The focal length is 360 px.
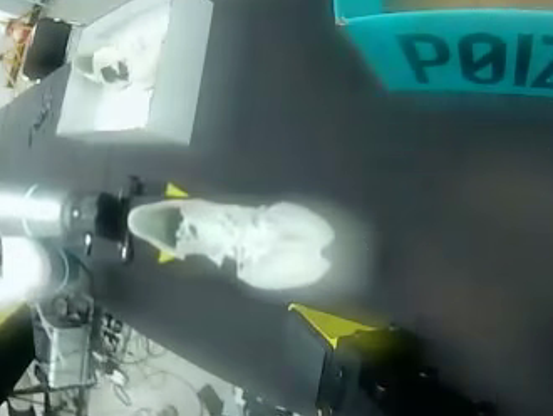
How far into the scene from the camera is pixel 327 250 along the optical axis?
0.44 meters

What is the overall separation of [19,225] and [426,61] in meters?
0.64

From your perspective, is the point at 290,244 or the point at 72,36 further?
the point at 72,36

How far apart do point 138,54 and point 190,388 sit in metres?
1.47

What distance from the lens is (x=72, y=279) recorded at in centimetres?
57.9

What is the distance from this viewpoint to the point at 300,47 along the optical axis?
487mm

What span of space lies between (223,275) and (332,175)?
0.718ft

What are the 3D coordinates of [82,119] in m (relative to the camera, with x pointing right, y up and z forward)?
(-0.472, 0.219, 0.761)

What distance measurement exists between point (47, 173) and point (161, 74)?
689 mm

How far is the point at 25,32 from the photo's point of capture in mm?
3346

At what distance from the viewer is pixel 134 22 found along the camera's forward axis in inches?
26.35

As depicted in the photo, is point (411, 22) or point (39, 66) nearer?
point (411, 22)

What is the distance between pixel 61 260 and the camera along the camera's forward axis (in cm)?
53.9

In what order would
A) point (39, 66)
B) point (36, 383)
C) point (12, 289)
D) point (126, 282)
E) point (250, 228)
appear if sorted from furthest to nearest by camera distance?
point (36, 383) > point (39, 66) > point (126, 282) > point (12, 289) > point (250, 228)

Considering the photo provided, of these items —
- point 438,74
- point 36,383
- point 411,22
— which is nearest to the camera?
point 411,22

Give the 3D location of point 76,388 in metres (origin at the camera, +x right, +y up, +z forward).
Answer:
(-1.192, -1.224, 1.823)

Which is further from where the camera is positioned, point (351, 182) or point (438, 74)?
point (351, 182)

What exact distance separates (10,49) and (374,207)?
503.3 cm

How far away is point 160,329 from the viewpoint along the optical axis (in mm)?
583

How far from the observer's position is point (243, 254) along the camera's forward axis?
41.1 cm

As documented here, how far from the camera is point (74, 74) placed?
707mm

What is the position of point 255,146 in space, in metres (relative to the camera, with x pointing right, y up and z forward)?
(-0.030, 0.089, 0.517)

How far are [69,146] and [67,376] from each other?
168.8cm
